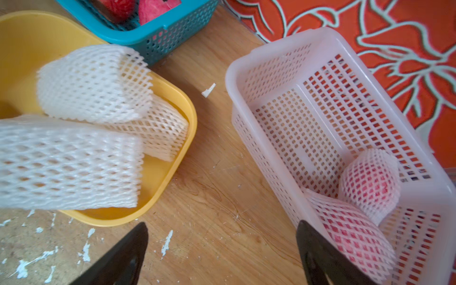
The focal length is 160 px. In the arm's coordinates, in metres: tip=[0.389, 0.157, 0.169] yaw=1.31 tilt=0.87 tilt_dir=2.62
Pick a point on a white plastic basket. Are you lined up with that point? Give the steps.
White plastic basket: at (247, 56)
Spot straight below the gripper: (192, 215)
Error right in the picture ≈ 0.043 m
Error up in the picture ≈ 0.181 m
Picture right, in the arm's axes = (cos(yaw), sin(yaw)) = (cos(1.31), sin(1.31)) = (0.258, 0.966)
Picture up, in the arm's axes = (-sin(yaw), cos(yaw)) = (-0.966, 0.258)
Move = error right · picture right + error up · picture up = 0.043 · (0.258, 0.966) + 0.181 · (-0.966, 0.258) = (-0.164, 0.088) m
Target = tip + move = (0.389, 0.157) + (-0.164, 0.088) = (0.225, 0.245) m
Distance to move = √((-0.164)² + 0.088²) = 0.186 m
Lined up (within 0.02 m)? 0.186 ≥ 0.02, so no
